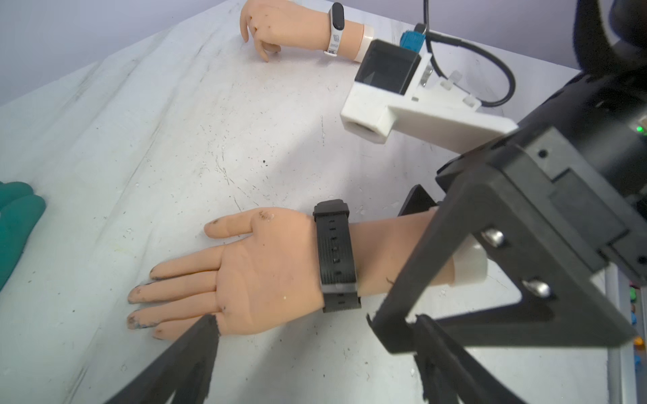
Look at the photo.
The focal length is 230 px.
Prompt: Camera distance of the watch at pixel [338, 274]? I need it in inches. Tell me briefly.
Response: The range from the camera to the watch at pixel [338, 274] is 5.7 in.

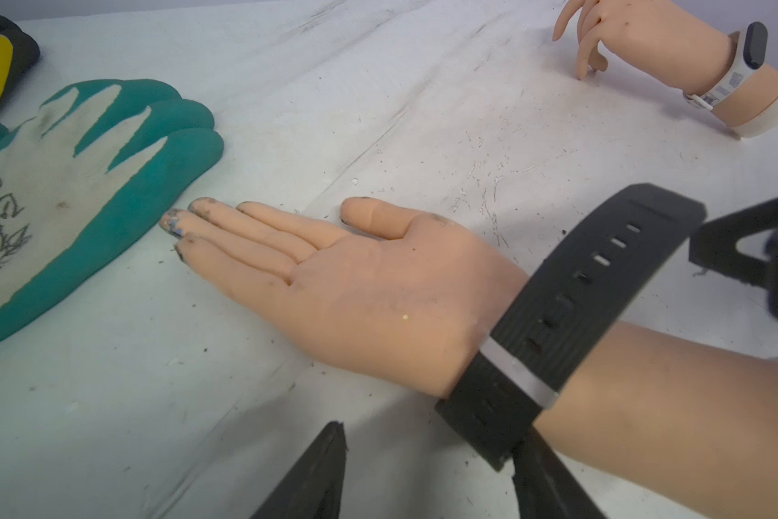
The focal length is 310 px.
Prompt: Camera distance of the watch at pixel [609, 255]? I need it in inches. Tell me briefly.
Response: The range from the camera to the watch at pixel [609, 255] is 3.2 in.

